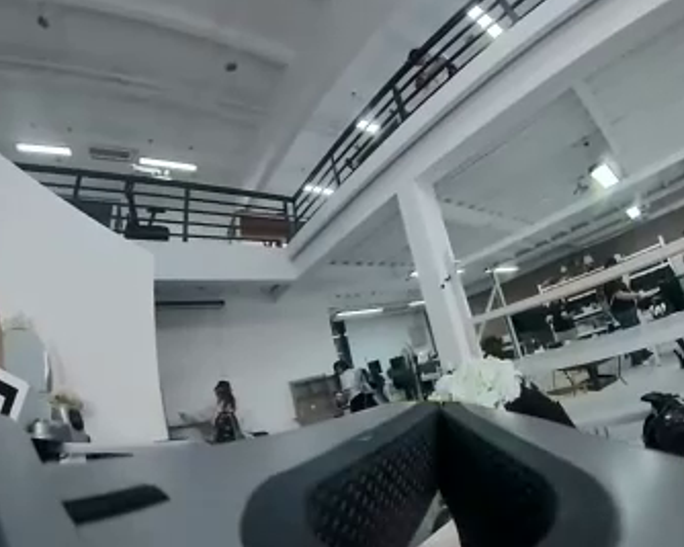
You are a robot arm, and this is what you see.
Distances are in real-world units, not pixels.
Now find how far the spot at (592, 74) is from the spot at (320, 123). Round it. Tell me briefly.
Close to 582 cm.
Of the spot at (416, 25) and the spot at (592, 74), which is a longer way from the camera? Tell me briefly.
The spot at (416, 25).
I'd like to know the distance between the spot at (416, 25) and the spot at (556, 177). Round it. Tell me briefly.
Just about 365 cm.
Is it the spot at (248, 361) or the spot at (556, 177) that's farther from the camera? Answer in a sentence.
It's the spot at (248, 361).
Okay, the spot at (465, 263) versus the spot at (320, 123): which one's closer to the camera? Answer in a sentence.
That's the spot at (465, 263).
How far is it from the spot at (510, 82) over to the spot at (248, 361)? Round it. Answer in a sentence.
I'd say 482 cm.
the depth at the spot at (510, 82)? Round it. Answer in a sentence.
The camera is 153 cm from the spot at (510, 82).
